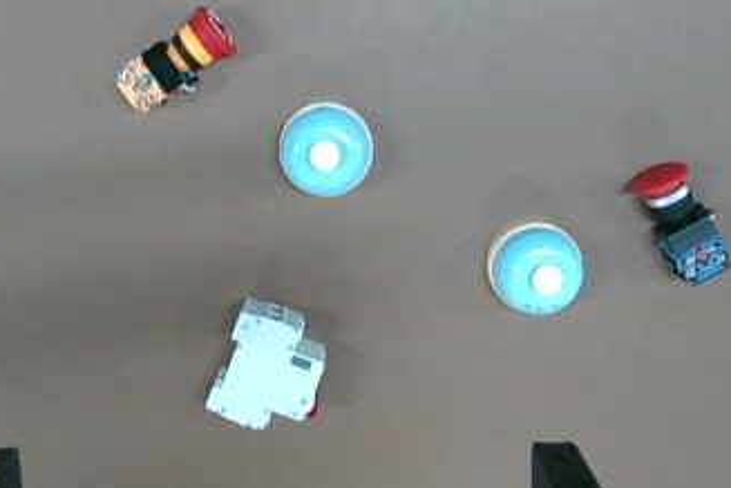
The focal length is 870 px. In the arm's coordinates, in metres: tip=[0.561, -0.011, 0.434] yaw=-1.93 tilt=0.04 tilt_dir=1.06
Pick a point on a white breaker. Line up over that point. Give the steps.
White breaker: at (271, 377)
Going straight down, the gripper lands at: (336, 171)
Gap right in the image ≈ -0.045 m
Gap up in the image ≈ -0.140 m
Image right, in the arm's axes = (cos(yaw), sin(yaw)) = (cos(-1.93), sin(-1.93)) = (-0.352, -0.936)
Image up, in the arm's axes = (-sin(yaw), cos(yaw)) = (0.936, -0.352)
Move = gap right · image right + gap up · image up = -0.045 · (-0.352, -0.936) + (-0.140) · (0.936, -0.352) = (-0.115, 0.091) m
New position = tip + move = (0.561, -0.011) + (-0.115, 0.091) = (0.446, 0.080) m
Length of the move = √((-0.115)² + 0.091²) = 0.147 m
Lined up before the move (within 0.02 m)? 0.147 ≥ 0.02, so no
